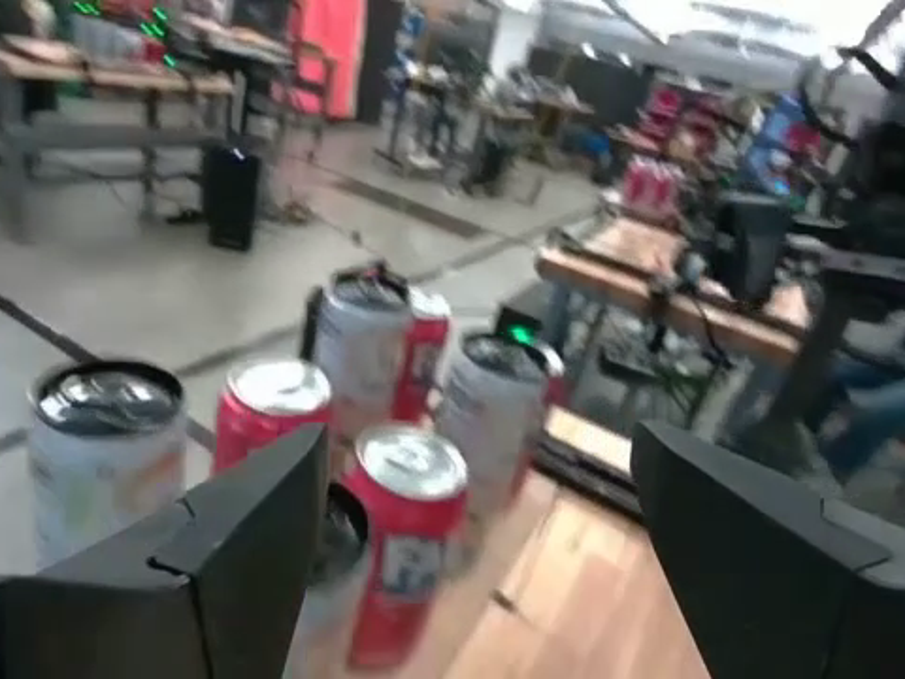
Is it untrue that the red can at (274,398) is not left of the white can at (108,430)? no
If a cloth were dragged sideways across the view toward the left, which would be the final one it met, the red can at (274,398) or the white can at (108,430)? the white can
